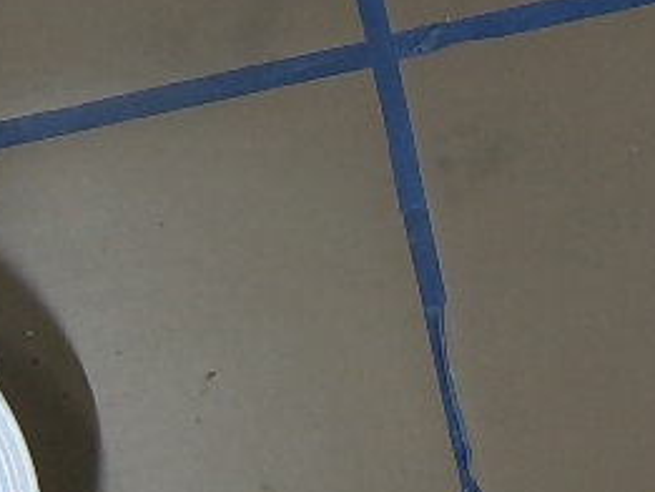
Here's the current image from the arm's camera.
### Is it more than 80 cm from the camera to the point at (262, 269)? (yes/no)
No

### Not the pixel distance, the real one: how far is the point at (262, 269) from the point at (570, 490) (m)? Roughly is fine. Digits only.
0.15

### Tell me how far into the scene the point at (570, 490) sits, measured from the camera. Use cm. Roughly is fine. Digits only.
47

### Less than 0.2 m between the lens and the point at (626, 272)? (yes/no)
No

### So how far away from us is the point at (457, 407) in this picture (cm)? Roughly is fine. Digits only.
47

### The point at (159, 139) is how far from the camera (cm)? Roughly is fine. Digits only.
45

